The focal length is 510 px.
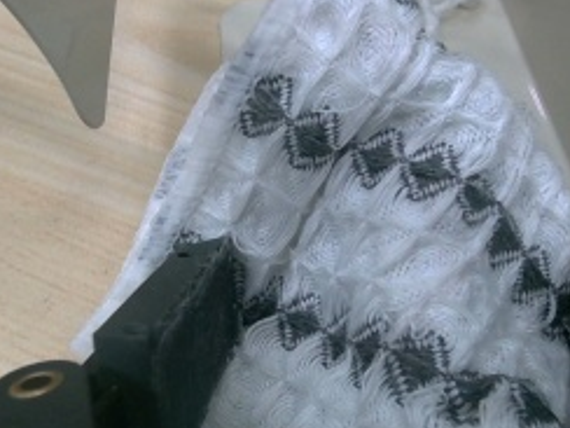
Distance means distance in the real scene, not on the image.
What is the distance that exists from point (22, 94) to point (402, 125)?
0.11 m

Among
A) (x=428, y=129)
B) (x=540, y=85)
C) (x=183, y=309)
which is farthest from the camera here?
(x=540, y=85)

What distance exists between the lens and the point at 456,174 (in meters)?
0.09

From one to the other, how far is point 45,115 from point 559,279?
13.0 centimetres

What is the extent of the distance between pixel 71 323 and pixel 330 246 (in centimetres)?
6.0

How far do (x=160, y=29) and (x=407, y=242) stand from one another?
4.18 inches

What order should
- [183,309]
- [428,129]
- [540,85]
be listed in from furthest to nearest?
[540,85]
[428,129]
[183,309]

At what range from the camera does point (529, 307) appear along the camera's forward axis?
0.08 m

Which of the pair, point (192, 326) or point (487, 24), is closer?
point (192, 326)

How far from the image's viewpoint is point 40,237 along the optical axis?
0.12 meters

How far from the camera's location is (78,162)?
13.4 cm

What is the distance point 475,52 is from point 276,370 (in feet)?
0.36

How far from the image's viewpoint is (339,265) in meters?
0.09

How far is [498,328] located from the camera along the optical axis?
0.08 meters

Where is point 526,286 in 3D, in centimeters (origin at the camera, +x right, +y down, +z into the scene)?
(4.2, 1.3, 8.3)

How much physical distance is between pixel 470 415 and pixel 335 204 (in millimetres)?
42

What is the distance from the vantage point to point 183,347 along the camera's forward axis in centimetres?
6.9

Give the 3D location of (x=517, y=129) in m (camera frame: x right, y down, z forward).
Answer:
(0.045, -0.016, 0.094)

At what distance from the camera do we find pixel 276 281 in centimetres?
9.2

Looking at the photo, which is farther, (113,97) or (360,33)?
(113,97)

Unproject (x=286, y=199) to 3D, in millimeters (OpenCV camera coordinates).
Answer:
(1, -2, 92)

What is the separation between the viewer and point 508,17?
0.15m

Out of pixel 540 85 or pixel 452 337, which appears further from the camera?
pixel 540 85
